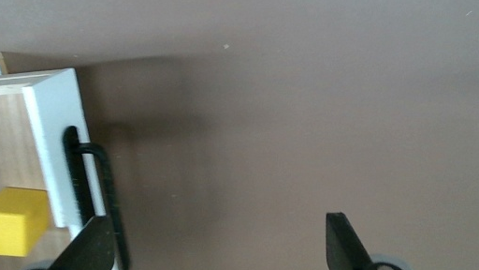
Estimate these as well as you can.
Say whether the arm needs to shift left or right to align with the yellow block. Return JSON.
=> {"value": "left"}
Would the yellow block remain out ahead of the end effector after it moves 0.093 metres forward? Return JSON.
=> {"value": true}
